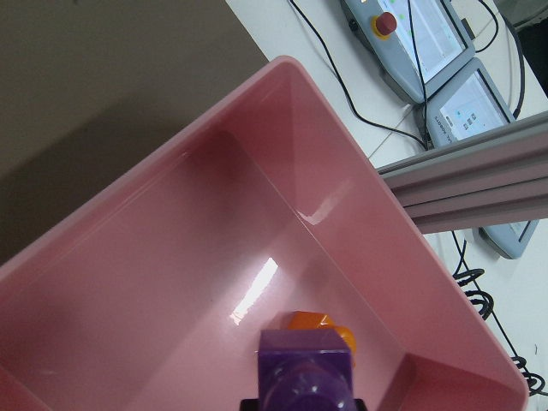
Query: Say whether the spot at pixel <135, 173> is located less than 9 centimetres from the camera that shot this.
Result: No
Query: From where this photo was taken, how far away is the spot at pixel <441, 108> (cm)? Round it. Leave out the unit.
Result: 62
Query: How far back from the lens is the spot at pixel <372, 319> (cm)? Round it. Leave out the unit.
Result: 38
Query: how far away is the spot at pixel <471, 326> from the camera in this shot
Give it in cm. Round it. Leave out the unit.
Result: 31
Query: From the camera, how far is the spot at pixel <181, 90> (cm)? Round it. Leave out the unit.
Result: 32
